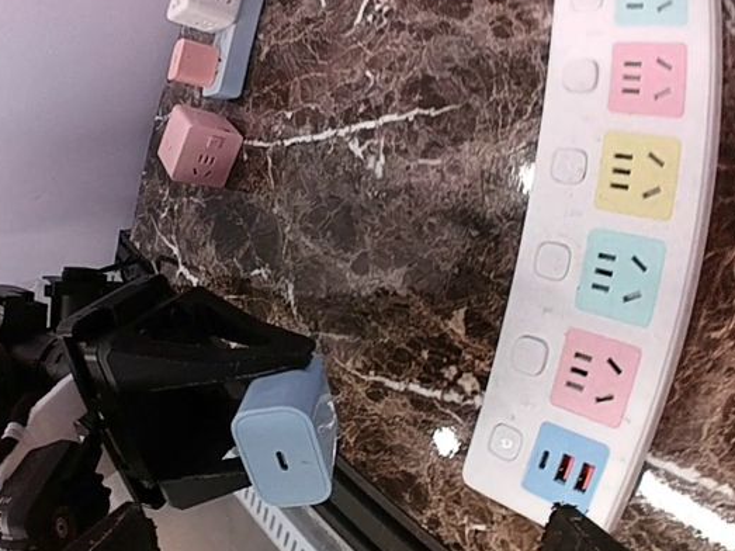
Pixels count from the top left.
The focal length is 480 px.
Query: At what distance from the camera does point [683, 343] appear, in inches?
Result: Point [683, 343] sits about 7.0 in away.
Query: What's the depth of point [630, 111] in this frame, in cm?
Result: It's roughly 17.1 cm from the lens.
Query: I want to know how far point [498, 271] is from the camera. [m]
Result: Depth: 0.247 m.
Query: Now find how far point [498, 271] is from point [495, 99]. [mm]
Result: Looks like 97 mm.
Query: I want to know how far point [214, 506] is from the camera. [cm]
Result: The depth is 44.4 cm.
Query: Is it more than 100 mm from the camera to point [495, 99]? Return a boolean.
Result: true
